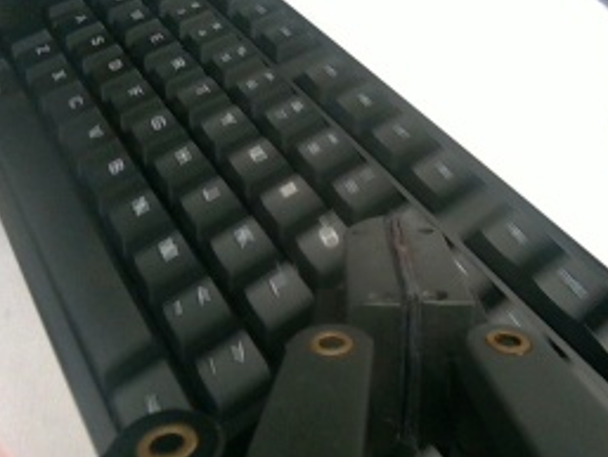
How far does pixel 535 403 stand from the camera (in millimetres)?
57

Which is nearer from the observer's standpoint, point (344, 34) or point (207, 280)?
point (207, 280)

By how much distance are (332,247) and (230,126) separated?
0.06 m

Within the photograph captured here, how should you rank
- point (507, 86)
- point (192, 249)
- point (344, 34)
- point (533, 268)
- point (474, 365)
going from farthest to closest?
point (344, 34), point (507, 86), point (192, 249), point (533, 268), point (474, 365)

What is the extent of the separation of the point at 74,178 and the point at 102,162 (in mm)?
11

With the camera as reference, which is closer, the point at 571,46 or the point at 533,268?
the point at 533,268

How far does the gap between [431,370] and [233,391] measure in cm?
5.7

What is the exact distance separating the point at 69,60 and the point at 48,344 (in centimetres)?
11.0

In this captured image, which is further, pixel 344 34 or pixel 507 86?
pixel 344 34

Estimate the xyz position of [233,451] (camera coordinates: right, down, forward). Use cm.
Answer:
(-0.8, 2.6, 6.1)

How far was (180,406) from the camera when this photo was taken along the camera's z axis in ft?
0.40

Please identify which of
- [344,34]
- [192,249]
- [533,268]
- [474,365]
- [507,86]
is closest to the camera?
[474,365]

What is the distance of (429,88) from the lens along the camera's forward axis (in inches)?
7.97

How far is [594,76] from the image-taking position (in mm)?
200

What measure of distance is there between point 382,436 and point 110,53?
0.17m

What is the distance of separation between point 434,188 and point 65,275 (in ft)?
0.34

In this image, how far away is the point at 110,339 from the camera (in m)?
0.13

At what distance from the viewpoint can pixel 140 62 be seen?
0.20 m

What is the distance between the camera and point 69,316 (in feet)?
0.46

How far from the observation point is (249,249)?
0.14 m

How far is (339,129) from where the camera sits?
167mm

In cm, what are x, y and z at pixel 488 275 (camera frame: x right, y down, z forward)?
(4.8, 1.2, 12.9)

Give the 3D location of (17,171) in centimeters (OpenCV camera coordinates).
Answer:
(-9.1, -1.8, 17.1)
